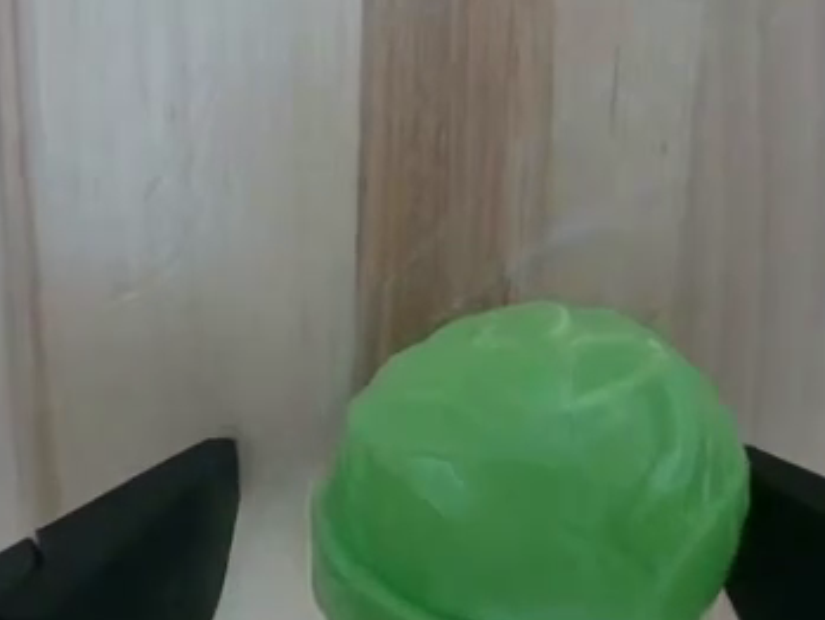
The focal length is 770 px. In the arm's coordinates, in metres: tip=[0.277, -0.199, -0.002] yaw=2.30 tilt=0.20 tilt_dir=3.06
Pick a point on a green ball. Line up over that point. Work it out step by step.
Green ball: pixel (528, 514)
Spot straight below the gripper: (474, 479)
Error right in the image ≈ -0.002 m
Error up in the image ≈ 0.008 m (as if seen from straight overhead; perspective puts the point's pixel below the landing spot)
Image right, in the arm's axes = (cos(yaw), sin(yaw)) = (cos(2.30), sin(2.30)) = (-0.666, 0.746)
Image up, in the arm's axes = (-sin(yaw), cos(yaw)) = (-0.746, -0.666)
Move = error right × image right + error up × image up = -0.002 × (-0.666, 0.746) + 0.008 × (-0.746, -0.666) = (-0.005, -0.007) m
New position = tip + move = (0.277, -0.199) + (-0.005, -0.007) = (0.272, -0.206) m
Distance to move = √((-0.005)² + (-0.007)²) = 0.009 m
Lined up before moving (within 0.02 m)? 0.009 < 0.02, so yes
